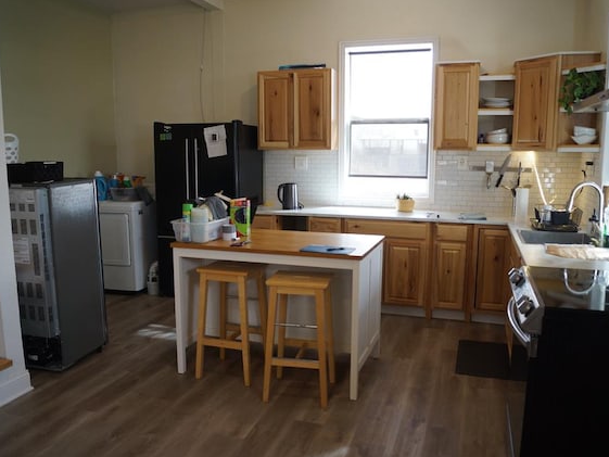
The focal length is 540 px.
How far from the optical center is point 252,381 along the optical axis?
10.8 feet

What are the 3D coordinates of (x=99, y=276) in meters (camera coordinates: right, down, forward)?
(-1.39, 0.32, 3.69)

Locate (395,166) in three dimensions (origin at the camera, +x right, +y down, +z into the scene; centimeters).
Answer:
(86, -58, 512)

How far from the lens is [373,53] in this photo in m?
5.03

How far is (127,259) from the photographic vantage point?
17.0 ft

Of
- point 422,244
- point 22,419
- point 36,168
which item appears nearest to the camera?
point 22,419

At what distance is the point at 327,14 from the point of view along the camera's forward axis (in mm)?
5041

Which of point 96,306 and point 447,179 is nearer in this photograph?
point 96,306

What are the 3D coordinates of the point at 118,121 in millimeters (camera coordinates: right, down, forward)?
(-2015, -1167, 5928)

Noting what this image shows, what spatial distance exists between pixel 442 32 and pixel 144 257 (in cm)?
346

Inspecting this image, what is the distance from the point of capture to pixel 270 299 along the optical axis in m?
3.02

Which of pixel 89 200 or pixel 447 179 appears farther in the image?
pixel 447 179

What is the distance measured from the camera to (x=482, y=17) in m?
4.59

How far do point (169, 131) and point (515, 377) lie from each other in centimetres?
371

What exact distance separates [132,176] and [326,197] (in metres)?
2.15

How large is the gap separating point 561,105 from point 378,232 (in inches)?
67.0

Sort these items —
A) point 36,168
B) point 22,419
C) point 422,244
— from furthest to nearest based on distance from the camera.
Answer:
point 422,244 > point 36,168 > point 22,419

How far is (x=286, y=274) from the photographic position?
318cm

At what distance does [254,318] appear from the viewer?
3.62 meters

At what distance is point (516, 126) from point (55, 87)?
4126mm

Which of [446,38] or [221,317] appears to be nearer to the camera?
[221,317]

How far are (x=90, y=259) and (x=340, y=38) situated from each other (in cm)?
298

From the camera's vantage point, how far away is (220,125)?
4.85m
